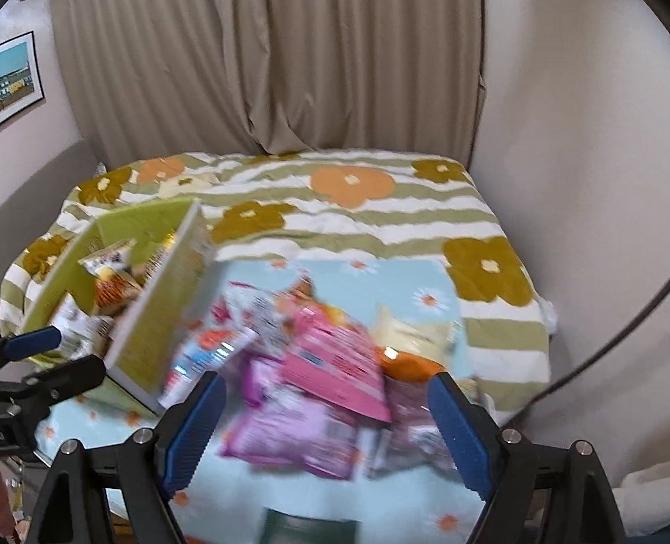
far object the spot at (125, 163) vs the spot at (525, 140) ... The spot at (125, 163).
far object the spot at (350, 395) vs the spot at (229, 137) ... The spot at (229, 137).
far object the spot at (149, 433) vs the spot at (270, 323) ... The spot at (270, 323).
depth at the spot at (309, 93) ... 112 cm.
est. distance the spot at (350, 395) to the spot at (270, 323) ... 12 cm.
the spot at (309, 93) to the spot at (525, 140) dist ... 91 cm.
